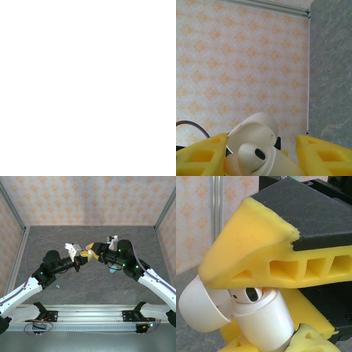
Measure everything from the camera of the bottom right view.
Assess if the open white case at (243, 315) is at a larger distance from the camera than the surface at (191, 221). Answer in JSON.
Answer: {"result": false}
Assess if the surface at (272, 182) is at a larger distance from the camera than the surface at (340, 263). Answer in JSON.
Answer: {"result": true}
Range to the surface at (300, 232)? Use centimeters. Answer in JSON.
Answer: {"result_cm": 6.1}
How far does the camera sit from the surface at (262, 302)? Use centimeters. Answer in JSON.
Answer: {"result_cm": 7.4}
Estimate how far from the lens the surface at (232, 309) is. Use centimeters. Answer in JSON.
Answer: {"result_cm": 7.7}
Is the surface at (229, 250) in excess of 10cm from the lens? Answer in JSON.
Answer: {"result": false}
